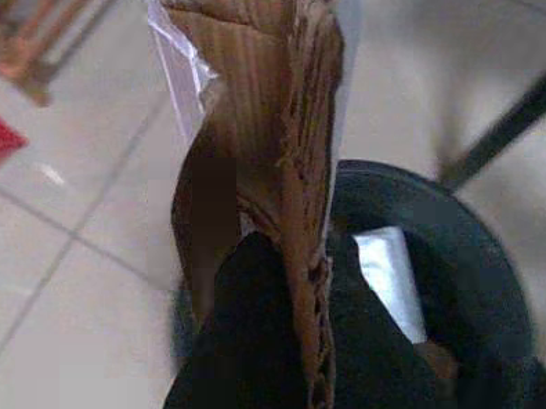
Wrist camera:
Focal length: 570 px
**How far is the black rubbish bin located at (484, 295) away from the surface at (393, 252)?**
About 8.1 cm.

**What is the depth value of the black rubbish bin located at (484, 295)?**
About 44.3 cm.

**Let me know the depth of the surface at (85, 140).**
About 69.4 cm.

**how far is the surface at (0, 173) from the surface at (116, 165) in real life**
About 14.6 cm.

**Say how far the surface at (96, 289) is from the surface at (35, 120).**
About 23.0 cm.

